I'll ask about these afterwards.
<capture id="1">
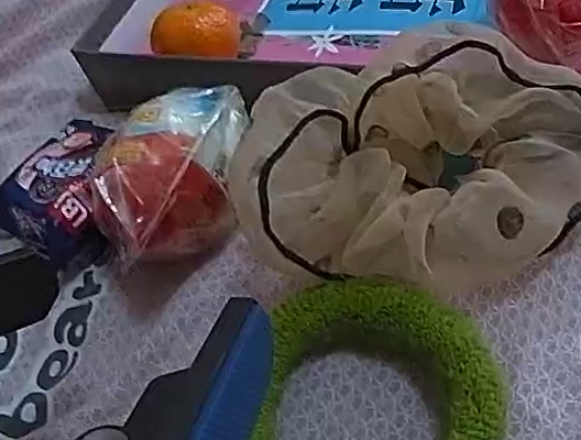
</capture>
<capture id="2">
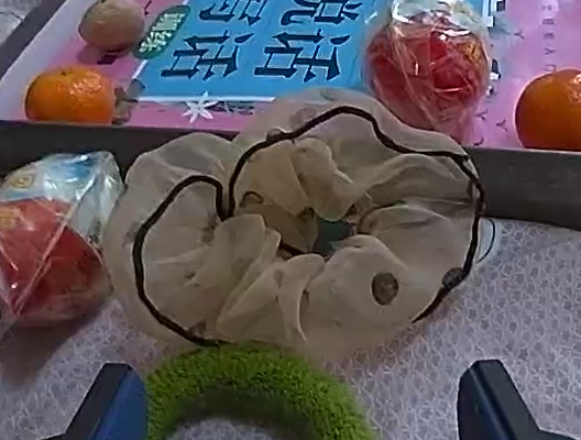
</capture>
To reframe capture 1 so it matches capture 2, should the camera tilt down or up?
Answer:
up
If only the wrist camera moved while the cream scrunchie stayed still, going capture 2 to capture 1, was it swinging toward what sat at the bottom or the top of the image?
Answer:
the bottom
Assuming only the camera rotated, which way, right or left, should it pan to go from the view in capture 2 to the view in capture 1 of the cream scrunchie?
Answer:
left
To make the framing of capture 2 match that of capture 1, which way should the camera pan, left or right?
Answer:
left
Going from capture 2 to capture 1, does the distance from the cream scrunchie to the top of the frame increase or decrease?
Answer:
decrease
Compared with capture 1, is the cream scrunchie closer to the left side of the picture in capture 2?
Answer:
yes
